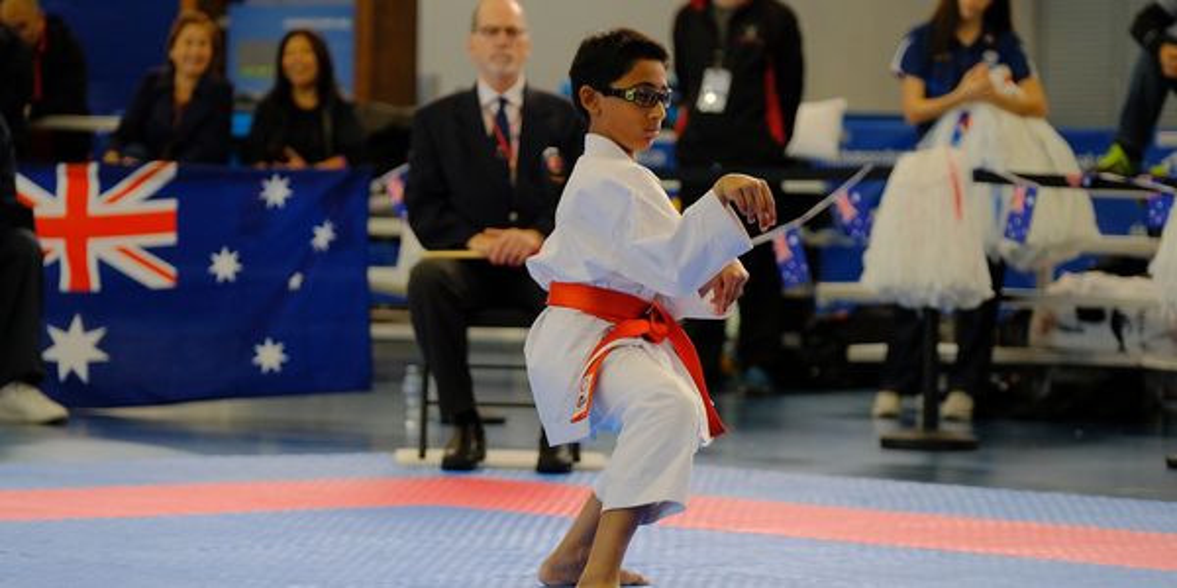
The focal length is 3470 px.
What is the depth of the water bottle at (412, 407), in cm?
1447.0
